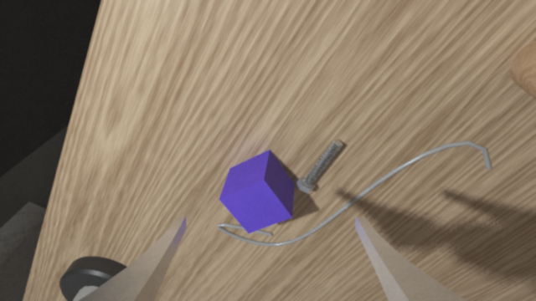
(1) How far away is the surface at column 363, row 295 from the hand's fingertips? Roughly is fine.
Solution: 26 cm
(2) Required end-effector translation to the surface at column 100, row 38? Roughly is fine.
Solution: Left: 12 cm, up: 8 cm and forward: 12 cm
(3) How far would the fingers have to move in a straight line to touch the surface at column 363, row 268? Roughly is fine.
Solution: 23 cm
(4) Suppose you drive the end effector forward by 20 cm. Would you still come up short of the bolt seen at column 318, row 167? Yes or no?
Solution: No
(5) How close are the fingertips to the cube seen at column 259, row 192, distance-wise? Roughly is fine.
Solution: 10 cm
